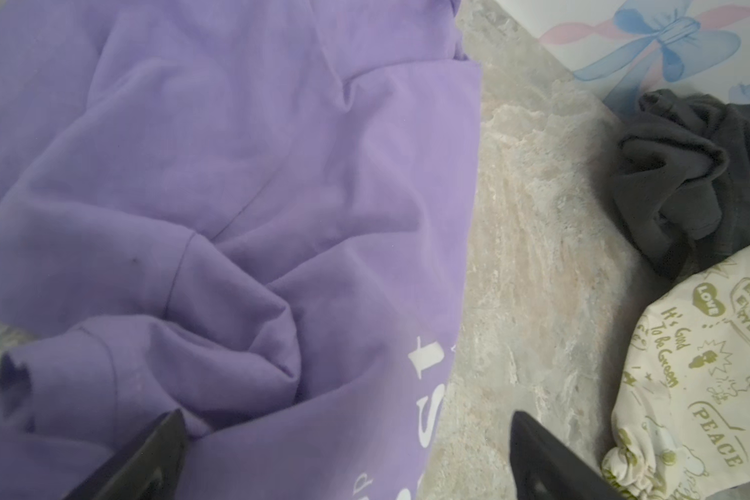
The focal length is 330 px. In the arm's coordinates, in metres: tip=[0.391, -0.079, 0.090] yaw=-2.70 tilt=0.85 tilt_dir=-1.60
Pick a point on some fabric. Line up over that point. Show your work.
Fabric: at (236, 191)
Going straight down, the gripper lands at: (316, 419)
Error right in the image ≈ -0.023 m
Error up in the image ≈ 0.089 m
Image right, in the arm's axes = (cos(yaw), sin(yaw)) = (cos(-2.70), sin(-2.70)) = (-0.904, -0.427)
Image up, in the arm's axes = (-sin(yaw), cos(yaw)) = (0.427, -0.904)
Move = error right * image right + error up * image up = -0.023 * (-0.904, -0.427) + 0.089 * (0.427, -0.904) = (0.059, -0.071) m
Target = tip + move = (0.391, -0.079) + (0.059, -0.071) = (0.450, -0.150) m
Length of the move = sqrt(0.059^2 + (-0.071)^2) = 0.092 m
Lined up to begin with (within 0.02 m)? 0.092 >= 0.02, so no
